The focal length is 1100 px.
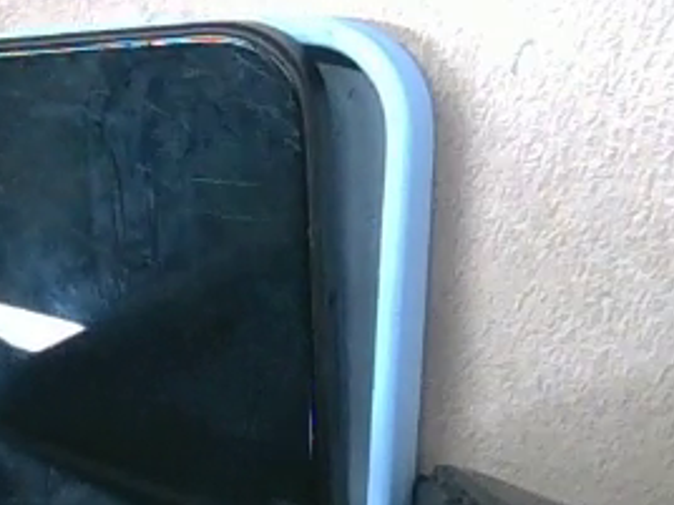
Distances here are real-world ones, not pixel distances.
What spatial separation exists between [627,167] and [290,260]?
40 millimetres

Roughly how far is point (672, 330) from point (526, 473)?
0.087 ft

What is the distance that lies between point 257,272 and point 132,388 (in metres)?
0.03

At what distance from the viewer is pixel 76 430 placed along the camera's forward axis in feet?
0.49

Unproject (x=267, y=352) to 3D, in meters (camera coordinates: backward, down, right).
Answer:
(-0.139, 0.013, -0.009)

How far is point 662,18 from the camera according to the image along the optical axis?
13.2cm

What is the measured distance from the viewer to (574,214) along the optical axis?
139mm

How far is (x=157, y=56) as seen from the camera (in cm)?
13.5

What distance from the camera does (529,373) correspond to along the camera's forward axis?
0.14 m

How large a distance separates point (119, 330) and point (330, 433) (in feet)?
0.10

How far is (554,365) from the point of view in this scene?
0.472 ft

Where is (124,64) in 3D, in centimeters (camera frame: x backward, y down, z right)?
(-13.7, -2.3, -2.7)

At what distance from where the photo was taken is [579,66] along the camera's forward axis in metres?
0.14

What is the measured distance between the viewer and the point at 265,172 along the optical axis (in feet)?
0.44

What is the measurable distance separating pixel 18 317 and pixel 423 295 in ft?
0.18

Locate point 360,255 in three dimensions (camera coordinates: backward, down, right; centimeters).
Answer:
(-14.3, 0.1, 0.2)

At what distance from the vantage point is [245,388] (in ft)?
0.46

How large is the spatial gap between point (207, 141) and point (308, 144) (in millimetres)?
13
